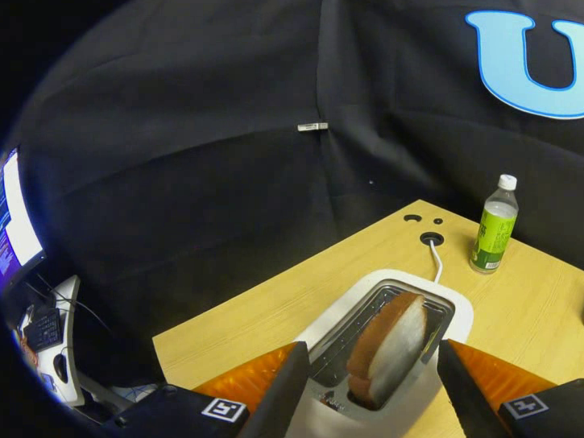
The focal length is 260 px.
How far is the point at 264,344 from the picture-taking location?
373mm

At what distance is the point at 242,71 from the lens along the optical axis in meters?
0.635

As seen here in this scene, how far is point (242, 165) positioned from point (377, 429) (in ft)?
2.494

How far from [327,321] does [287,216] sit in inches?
27.81

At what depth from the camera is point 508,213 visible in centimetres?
32.7

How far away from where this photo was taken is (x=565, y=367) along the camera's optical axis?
157mm

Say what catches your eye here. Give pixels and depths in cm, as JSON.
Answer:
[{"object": "bench", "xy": [540, 317], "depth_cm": 25.8}, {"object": "toaster", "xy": [370, 357], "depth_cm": 12.4}]

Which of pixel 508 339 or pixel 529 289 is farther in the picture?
pixel 529 289

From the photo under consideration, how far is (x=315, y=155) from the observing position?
873 millimetres

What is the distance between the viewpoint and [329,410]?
135mm

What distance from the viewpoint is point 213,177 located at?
735 mm

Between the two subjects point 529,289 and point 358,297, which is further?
point 529,289

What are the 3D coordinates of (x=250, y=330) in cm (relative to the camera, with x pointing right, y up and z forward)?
(-8.3, -20.7, 40.6)

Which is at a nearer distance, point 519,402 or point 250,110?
point 519,402

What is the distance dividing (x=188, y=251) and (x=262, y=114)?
0.503m

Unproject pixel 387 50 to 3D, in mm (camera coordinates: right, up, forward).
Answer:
(215, 569, 581)

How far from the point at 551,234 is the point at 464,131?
368mm

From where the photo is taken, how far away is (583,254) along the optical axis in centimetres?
31.5
